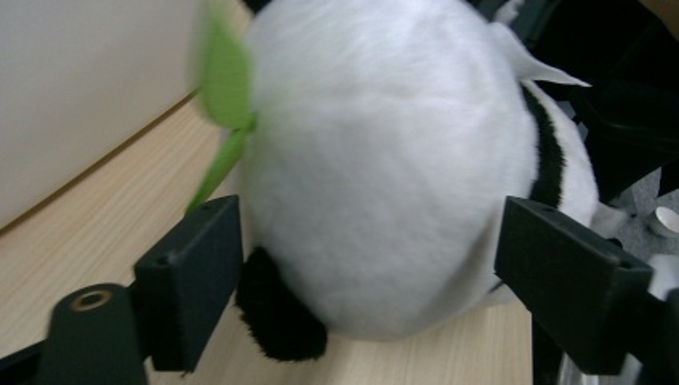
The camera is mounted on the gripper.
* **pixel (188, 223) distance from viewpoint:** 0.080 meters
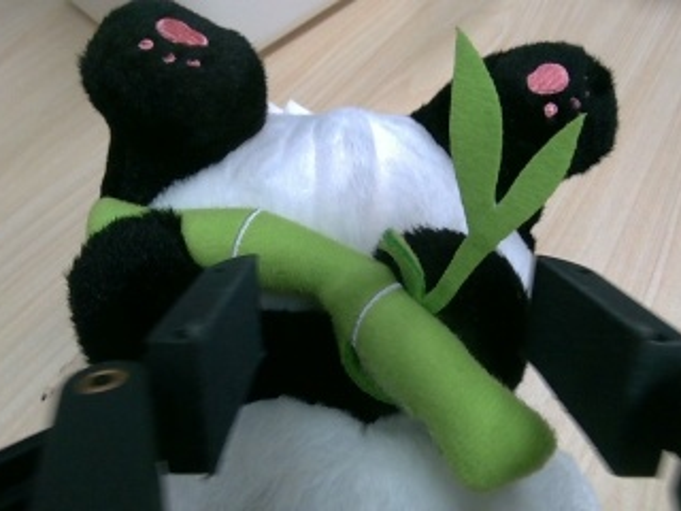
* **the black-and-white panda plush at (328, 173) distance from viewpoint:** 0.120 meters
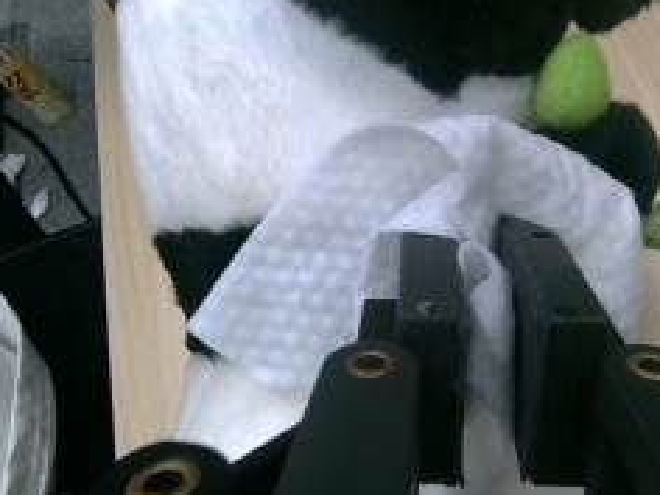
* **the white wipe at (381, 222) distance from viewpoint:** 0.118 meters
